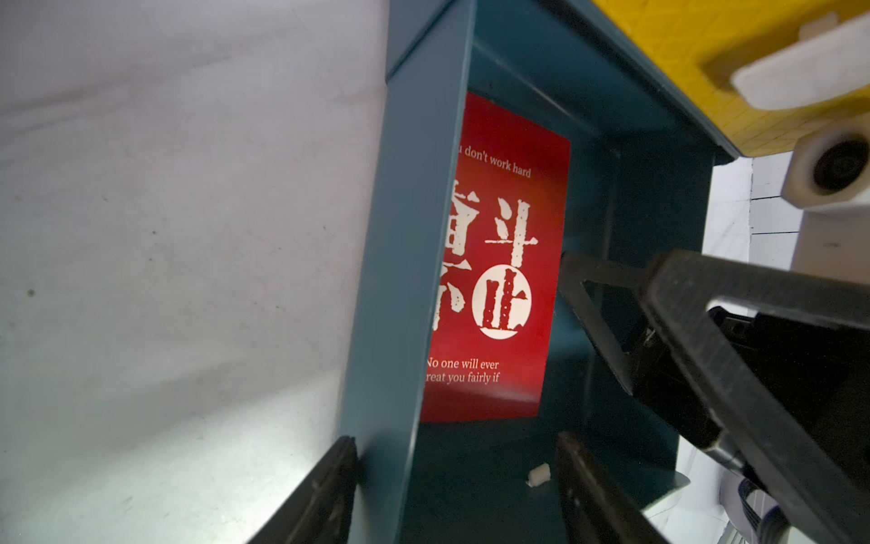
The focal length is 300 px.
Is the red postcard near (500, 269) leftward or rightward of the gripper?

Right

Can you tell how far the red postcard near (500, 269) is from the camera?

~14.5 cm

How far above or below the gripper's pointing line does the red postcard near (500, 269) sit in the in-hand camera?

2.4 cm up

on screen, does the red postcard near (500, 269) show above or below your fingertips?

Above

